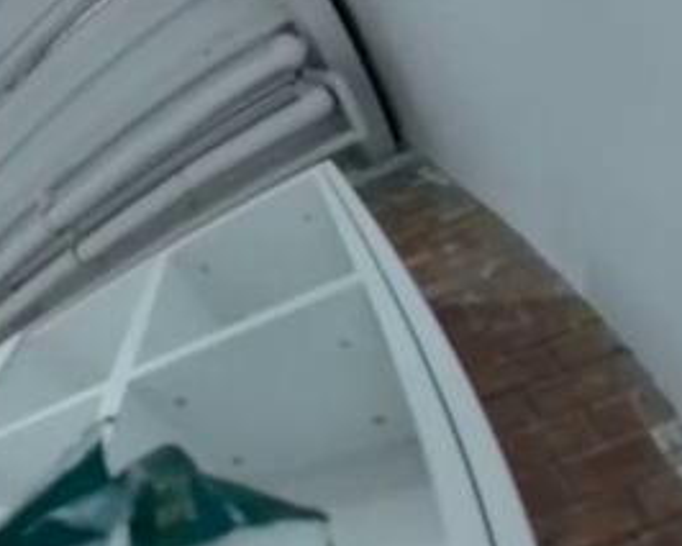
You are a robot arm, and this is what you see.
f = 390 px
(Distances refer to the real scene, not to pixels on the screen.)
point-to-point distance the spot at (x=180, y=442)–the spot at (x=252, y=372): 5.4 inches
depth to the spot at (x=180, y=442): 15.2 inches
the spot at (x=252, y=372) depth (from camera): 14.3 inches
